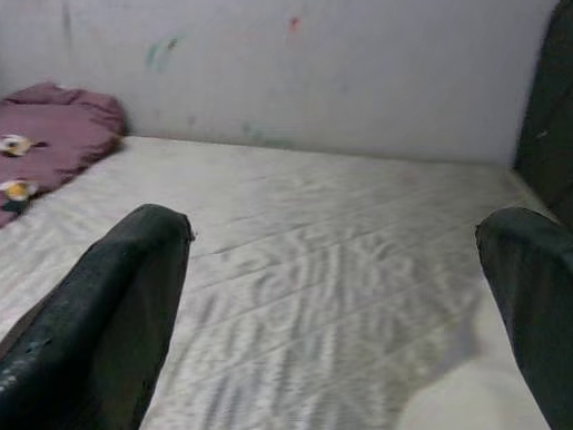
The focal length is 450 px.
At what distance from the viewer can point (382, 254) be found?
0.90 metres

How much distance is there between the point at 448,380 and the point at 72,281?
462 millimetres

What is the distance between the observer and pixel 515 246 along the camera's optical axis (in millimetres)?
87

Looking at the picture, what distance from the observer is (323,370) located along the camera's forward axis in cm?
64.1

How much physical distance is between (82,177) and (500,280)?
124.4cm

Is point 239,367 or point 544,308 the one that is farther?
point 239,367

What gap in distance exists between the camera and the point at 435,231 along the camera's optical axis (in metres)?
0.99

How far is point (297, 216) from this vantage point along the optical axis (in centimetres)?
103.0

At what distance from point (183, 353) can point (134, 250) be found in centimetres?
62.9

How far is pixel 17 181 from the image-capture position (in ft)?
3.49

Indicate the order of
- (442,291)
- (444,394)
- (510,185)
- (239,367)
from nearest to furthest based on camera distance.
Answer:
(444,394) < (239,367) < (442,291) < (510,185)

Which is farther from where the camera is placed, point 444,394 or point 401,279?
point 401,279

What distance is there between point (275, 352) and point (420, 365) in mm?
208

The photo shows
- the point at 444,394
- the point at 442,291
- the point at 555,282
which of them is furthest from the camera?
the point at 442,291

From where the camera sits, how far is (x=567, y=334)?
71 millimetres

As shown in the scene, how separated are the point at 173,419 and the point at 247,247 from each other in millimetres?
394

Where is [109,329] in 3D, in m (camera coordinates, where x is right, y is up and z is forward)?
(-0.024, -0.016, 0.064)

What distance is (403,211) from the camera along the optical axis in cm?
106.6

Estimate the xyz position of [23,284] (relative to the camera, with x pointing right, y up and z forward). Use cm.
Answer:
(-44.6, -11.7, 79.4)

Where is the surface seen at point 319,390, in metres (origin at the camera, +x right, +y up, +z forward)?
(0.045, -0.231, 0.609)

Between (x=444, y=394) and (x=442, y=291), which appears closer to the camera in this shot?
(x=444, y=394)

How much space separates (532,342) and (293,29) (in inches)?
52.35

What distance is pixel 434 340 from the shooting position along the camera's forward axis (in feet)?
2.29
